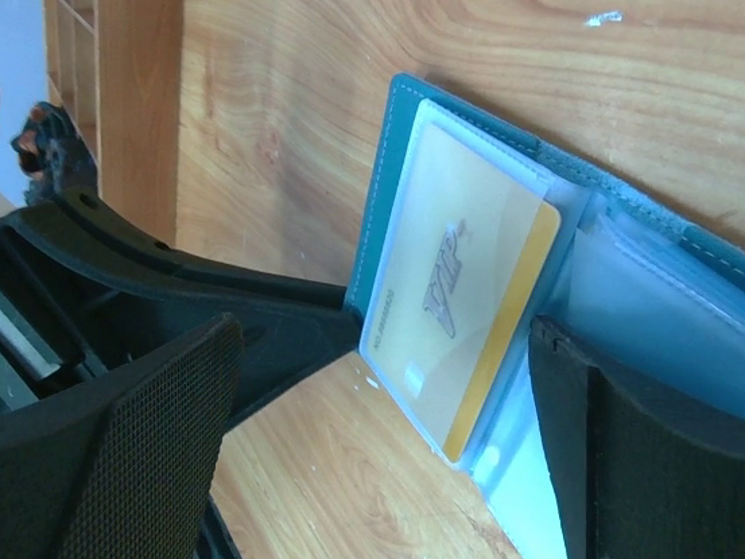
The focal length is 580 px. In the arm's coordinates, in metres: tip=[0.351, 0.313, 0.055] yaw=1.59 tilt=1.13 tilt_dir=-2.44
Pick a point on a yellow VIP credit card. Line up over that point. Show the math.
Yellow VIP credit card: pixel (474, 226)
Where the gripper would land: (450, 320)
Gap right in the image: about 0.011 m
Gap up in the image: about 0.027 m
Image right, in the arm's axes = (cos(yaw), sin(yaw)) = (cos(1.59), sin(1.59)) = (-0.019, 1.000)
Image up, in the arm's axes = (-sin(yaw), cos(yaw)) = (-1.000, -0.019)
Move = gap right * image right + gap up * image up = 0.011 * (-0.019, 1.000) + 0.027 * (-1.000, -0.019) = (-0.027, 0.010) m
Goal = tip + move = (0.351, 0.313) + (-0.027, 0.010) = (0.324, 0.323) m
Length of the move = sqrt((-0.027)^2 + 0.010^2) = 0.029 m
Lined up to begin with (within 0.02 m)? 0.029 >= 0.02, so no
